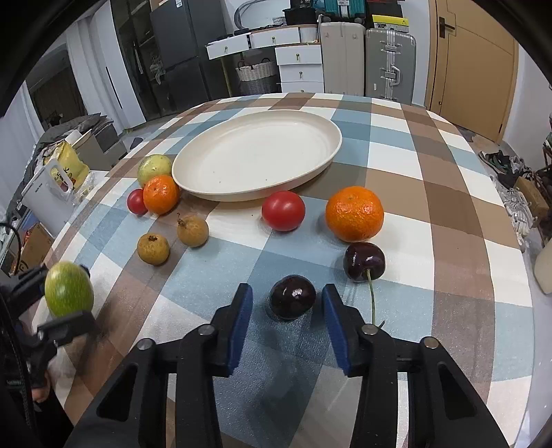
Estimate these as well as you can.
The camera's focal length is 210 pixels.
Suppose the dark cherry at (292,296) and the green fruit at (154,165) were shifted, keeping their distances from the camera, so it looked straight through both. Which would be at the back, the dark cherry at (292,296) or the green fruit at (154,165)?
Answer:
The green fruit.
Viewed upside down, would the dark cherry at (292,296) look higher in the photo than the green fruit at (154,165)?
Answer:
Yes.
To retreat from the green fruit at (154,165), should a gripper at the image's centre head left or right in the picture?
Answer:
Right.
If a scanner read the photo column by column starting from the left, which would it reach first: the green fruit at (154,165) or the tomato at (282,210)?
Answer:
The green fruit.
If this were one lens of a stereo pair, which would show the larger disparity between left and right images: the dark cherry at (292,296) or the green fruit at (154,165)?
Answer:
The dark cherry.
